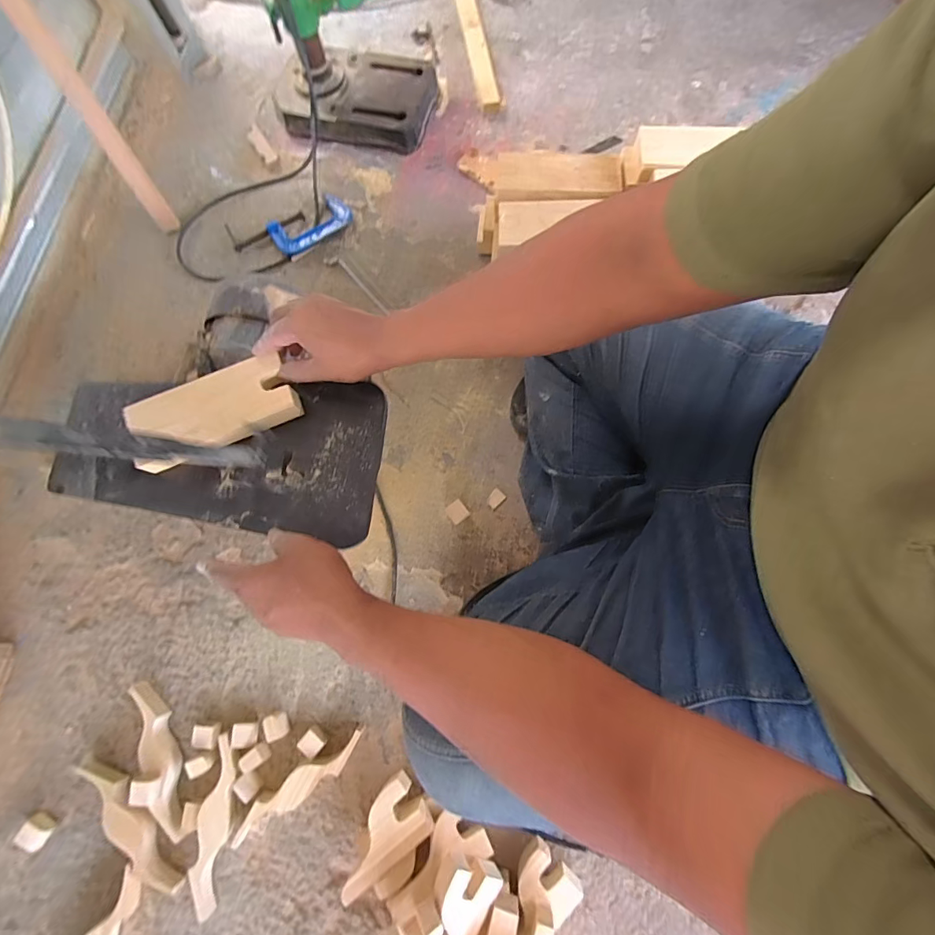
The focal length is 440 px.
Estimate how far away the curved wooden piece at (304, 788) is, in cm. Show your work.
Endpoints: (233, 837), (361, 735)
Physical span ~ 19.7 cm
Span in the image = sqrt((361 - 233)**2 + (837 - 735)**2) = 164 px
Distance = focal length * physical span / span in the image = 440 * 19.7 / 164 = 52.9 cm
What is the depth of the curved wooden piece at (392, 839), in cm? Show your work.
Endpoints: (427, 804), (340, 896)
Physical span ~ 14.2 cm
Span in the image = sqrt((427 - 340)**2 + (896 - 804)**2) = 127 px
Distance = focal length * physical span / span in the image = 440 * 14.2 / 127 = 49.2 cm
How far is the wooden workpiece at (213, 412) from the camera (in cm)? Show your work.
Endpoints: (133, 461), (298, 395)
Physical span ~ 19.1 cm
Span in the image = sqrt((298 - 133)**2 + (461 - 395)**2) = 178 px
Distance = focal length * physical span / span in the image = 440 * 19.1 / 178 = 47.2 cm
